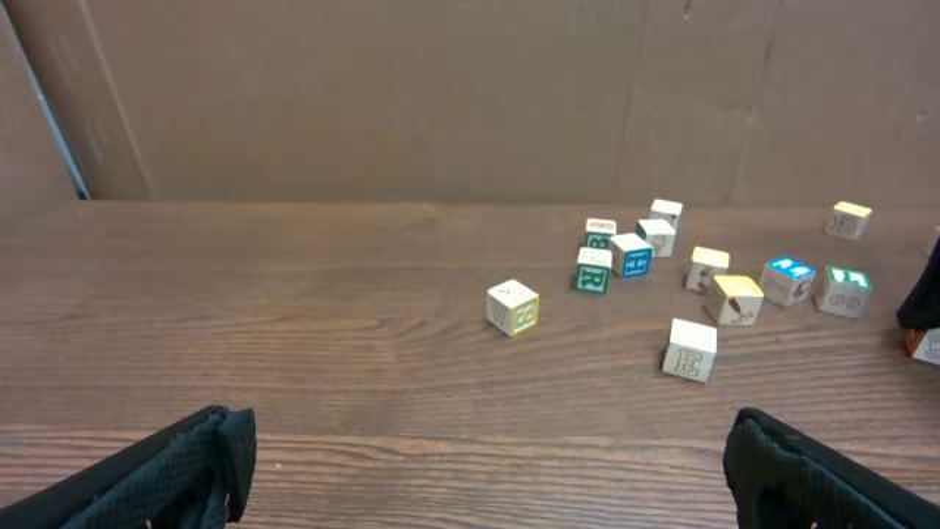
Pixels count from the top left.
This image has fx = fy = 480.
**Question:** How much approach distance remains between the fingertips and the butterfly cube at (787, 276)?
(1) 172 millimetres
(2) 293 millimetres
(3) 59 millimetres
(4) 101 millimetres
**Answer:** 2

**Question:** Tell me which is closer to the gripper: the cream cube at (710, 259) or the white printed cube at (693, 338).
(1) the cream cube
(2) the white printed cube
**Answer:** 2

**Question:** Estimate how far the butterfly cube at (787, 276) sits to the left or right of the gripper tips.
(1) 273 millimetres to the left
(2) 273 millimetres to the right
**Answer:** 2

